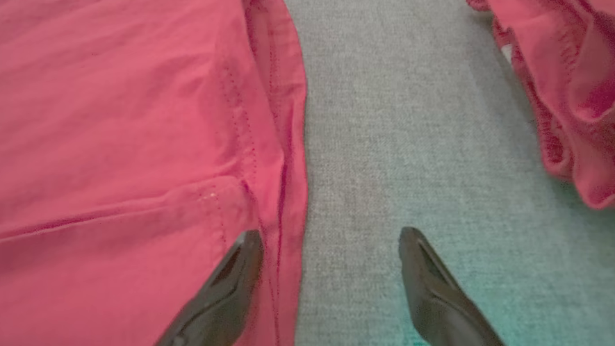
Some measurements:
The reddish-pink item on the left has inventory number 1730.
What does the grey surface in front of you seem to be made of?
Woven fabric
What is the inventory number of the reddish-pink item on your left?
1730
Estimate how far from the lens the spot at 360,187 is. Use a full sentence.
The camera is separated from the spot at 360,187 by 0.121 m.
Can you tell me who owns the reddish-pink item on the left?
Can't tell from the photo
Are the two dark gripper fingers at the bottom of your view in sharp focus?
No, they look blurry
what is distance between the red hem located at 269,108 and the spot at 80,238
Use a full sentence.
The real-world distance between the red hem located at 269,108 and the spot at 80,238 is approximately 0.081 m.
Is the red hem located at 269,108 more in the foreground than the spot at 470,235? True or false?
False.
